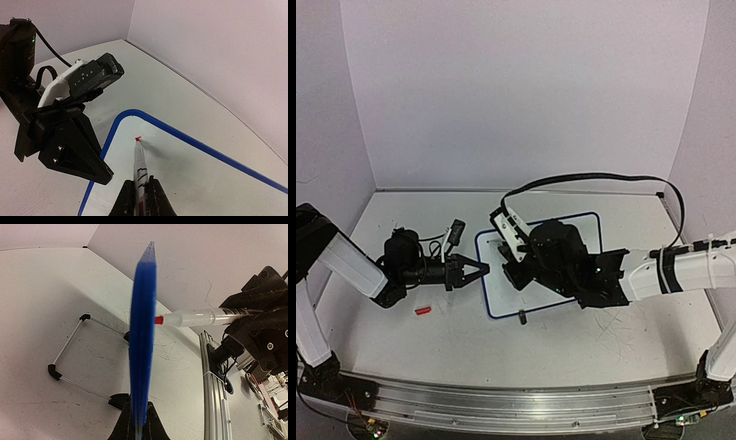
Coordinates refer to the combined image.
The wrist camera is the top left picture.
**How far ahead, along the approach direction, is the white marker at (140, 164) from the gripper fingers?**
The white marker at (140, 164) is 1.7 cm ahead.

